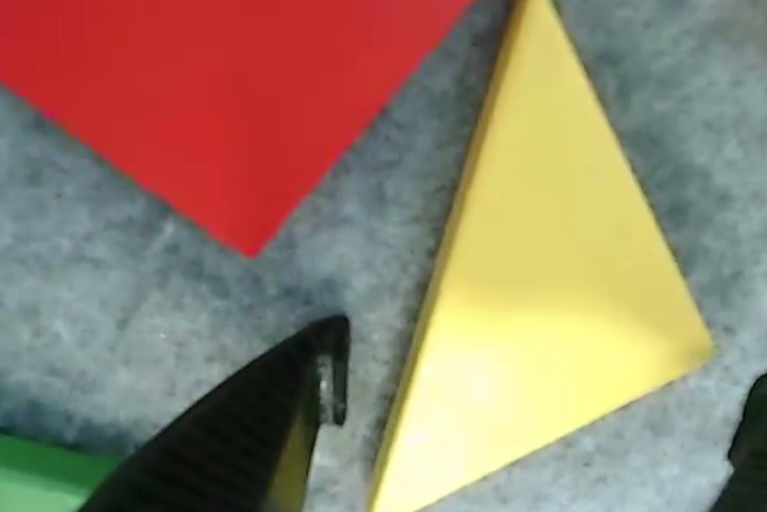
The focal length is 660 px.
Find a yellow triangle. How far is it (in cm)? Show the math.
Position in the image: (536, 286)
Endpoints: (439, 252), (710, 334)
Apparent size = sqrt((710 - 439)^2 + (334 - 252)^2) = 283 px
True size: about 4.9 cm
Distance = focal length * true size / apparent size = 660 * 4.9 / 283 = 11.4 cm
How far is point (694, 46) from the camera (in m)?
0.103
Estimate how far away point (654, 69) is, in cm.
10.4
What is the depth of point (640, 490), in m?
0.132
